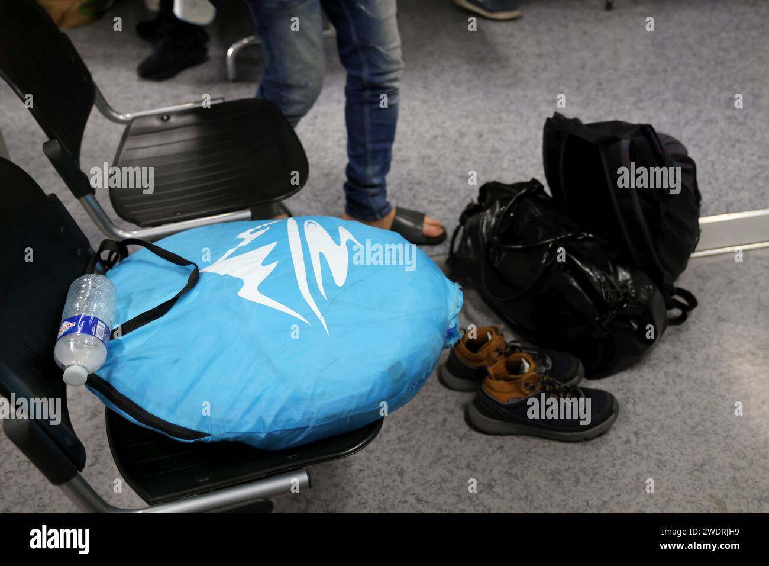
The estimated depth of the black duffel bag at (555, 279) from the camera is 2.25 m.
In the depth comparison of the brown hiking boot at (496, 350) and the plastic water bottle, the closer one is the plastic water bottle.
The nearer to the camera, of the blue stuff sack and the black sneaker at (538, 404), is the blue stuff sack.
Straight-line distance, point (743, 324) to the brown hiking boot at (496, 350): 0.63 m.
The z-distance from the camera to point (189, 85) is 3.25 m.
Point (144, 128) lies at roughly 2.21 m from the camera.
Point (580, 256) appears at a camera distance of 2.24 m.
